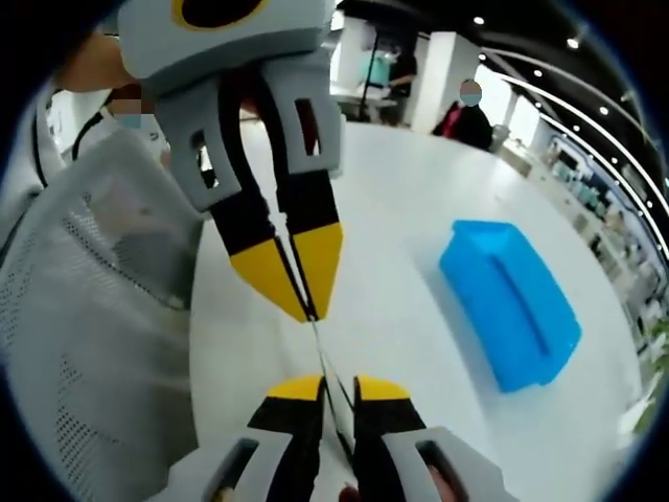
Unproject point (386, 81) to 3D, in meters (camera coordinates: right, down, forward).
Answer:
(0.358, -1.351, 1.171)

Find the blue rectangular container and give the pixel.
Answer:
(513, 303)

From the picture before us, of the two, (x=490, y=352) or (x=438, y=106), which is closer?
(x=490, y=352)

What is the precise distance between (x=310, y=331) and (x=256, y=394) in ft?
0.20

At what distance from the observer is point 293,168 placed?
0.250ft

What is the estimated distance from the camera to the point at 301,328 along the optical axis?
156mm

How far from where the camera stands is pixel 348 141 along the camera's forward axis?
445 mm

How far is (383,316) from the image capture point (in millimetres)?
171

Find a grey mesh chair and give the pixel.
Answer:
[94, 314]

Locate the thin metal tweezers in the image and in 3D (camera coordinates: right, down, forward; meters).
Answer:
(320, 350), at (-0.012, 0.060, 0.147)

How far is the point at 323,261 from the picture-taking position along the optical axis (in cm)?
9.3

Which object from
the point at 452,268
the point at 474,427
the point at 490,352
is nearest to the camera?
the point at 474,427

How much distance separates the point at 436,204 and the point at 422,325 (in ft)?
0.70

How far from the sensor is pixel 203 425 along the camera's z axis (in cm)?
9.6

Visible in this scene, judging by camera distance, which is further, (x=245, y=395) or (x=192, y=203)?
(x=245, y=395)

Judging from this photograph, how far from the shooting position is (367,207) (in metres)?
0.27

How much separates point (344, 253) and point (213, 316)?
130mm

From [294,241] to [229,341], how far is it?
0.340ft

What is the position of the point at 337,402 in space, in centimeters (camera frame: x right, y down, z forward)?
(0.0, 8.9, 12.4)

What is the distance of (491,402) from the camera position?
4.88 inches
